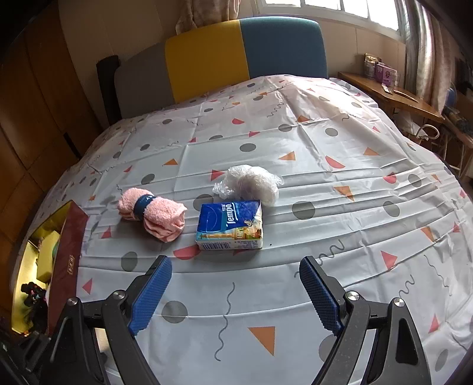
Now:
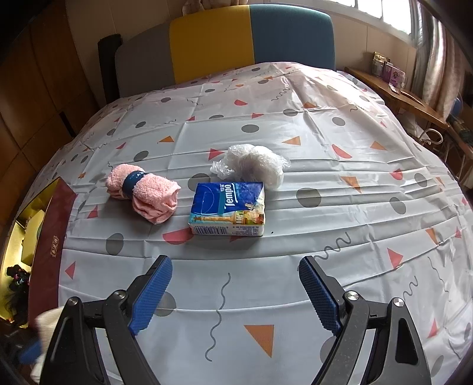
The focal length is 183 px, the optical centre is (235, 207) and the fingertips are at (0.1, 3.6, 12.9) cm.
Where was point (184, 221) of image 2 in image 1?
[191, 239]
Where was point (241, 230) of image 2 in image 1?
[242, 244]
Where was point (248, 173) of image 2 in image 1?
[246, 192]
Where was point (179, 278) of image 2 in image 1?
[188, 288]
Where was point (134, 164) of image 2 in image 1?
[142, 187]
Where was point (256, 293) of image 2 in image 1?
[258, 299]
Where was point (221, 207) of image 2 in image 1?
[223, 225]
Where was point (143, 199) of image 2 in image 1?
[154, 221]
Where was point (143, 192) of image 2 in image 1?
[153, 214]
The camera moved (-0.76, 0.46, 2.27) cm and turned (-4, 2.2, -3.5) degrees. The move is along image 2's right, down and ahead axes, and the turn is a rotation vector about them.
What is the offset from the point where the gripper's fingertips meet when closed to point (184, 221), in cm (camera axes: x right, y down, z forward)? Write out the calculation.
In image 1: (191, 239)
Lens distortion: small
Without the rotation = (191, 239) rotated by (4, -2.2, 3.5) degrees = (182, 223)
Disparity in x = 182 - 184 = -2 px, too small to triangulate
Depth ~ 19.9 cm
Right of the camera ~ -5.8 cm
Down from the camera ~ 1.6 cm
Offset = (right, down, depth) - fingertips = (-5.8, 1.6, 19.9) - (0.1, 3.6, 12.9) = (-5.9, -2.0, 7.0) cm
Would the fingertips close on that exact spot? no
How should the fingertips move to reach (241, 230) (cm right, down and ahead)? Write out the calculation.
In image 1: (242, 244)
Lens distortion: small
Without the rotation = (242, 244) rotated by (4, -2.2, 3.5) degrees = (233, 231)
Disparity in x = 233 - 241 = -8 px, too small to triangulate
Depth ~ 17.3 cm
Right of the camera = (x - centre x) * depth / focal length = (241 - 235) * 17.3 / 183 = 0.6 cm
Down from the camera = (y - centre y) * depth / focal length = (230 - 207) * 17.3 / 183 = 2.2 cm
Offset = (right, down, depth) - fingertips = (0.6, 2.2, 17.3) - (0.1, 3.6, 12.9) = (0.5, -1.4, 4.4) cm
Would the fingertips close on that exact spot? no
